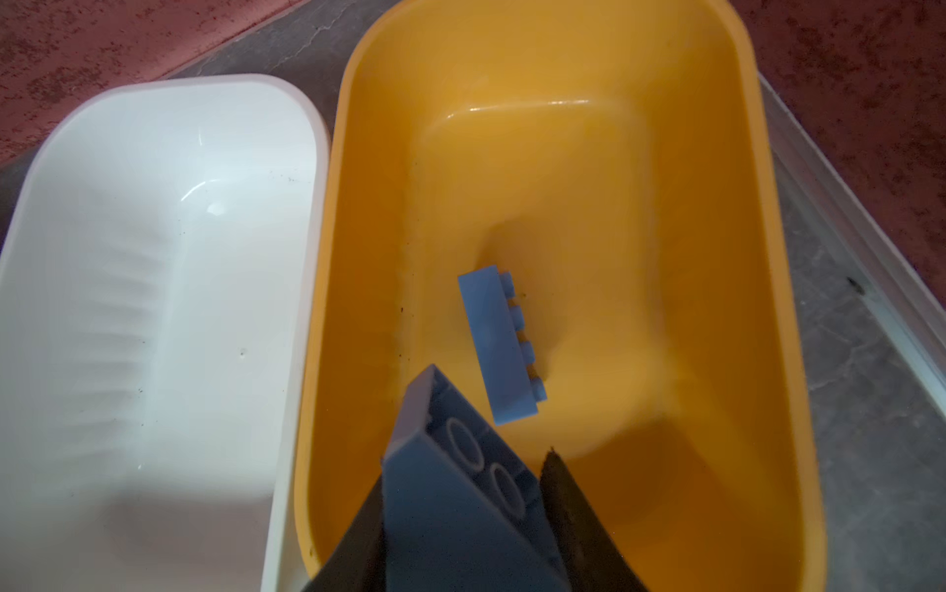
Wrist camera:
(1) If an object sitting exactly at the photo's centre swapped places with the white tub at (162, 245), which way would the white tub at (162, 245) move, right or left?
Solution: Right
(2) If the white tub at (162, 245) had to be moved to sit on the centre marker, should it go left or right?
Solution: Right
